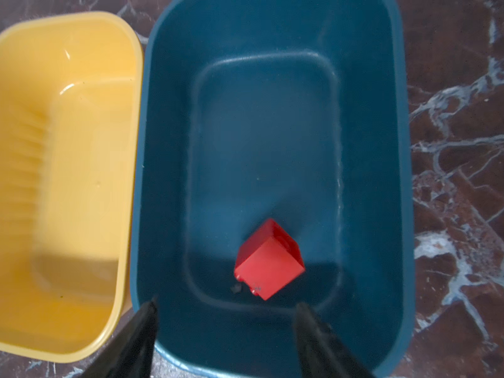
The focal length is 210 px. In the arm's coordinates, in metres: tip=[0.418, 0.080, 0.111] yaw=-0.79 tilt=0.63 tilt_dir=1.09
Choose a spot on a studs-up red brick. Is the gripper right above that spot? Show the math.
Studs-up red brick: pixel (269, 264)
Spot straight below the gripper: (238, 278)
Gap right in the image ≈ 0.022 m
Gap up in the image ≈ 0.009 m
Image right, in the arm's axes = (cos(yaw), sin(yaw)) = (cos(-0.79), sin(-0.79)) = (0.704, -0.710)
Image up, in the arm's axes = (-sin(yaw), cos(yaw)) = (0.710, 0.704)
Move = gap right * image right + gap up * image up = 0.022 * (0.704, -0.710) + 0.009 * (0.710, 0.704) = (0.022, -0.009) m
Goal = tip + move = (0.418, 0.080) + (0.022, -0.009) = (0.440, 0.071) m
Distance to move = sqrt(0.022^2 + (-0.009)^2) = 0.024 m
Lined up (within 0.02 m)? 0.024 >= 0.02, so no
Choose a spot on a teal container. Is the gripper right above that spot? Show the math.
Teal container: pixel (273, 131)
Spot straight below the gripper: (238, 278)
Gap right in the image ≈ 0.029 m
Gap up in the image ≈ 0.112 m
Image right, in the arm's axes = (cos(yaw), sin(yaw)) = (cos(-0.79), sin(-0.79)) = (0.704, -0.710)
Image up, in the arm's axes = (-sin(yaw), cos(yaw)) = (0.710, 0.704)
Move = gap right * image right + gap up * image up = 0.029 * (0.704, -0.710) + 0.112 * (0.710, 0.704) = (0.100, 0.058) m
Goal = tip + move = (0.418, 0.080) + (0.100, 0.058) = (0.518, 0.138) m
Distance to move = sqrt(0.100^2 + 0.058^2) = 0.116 m
Lined up (within 0.02 m)? 0.116 >= 0.02, so no
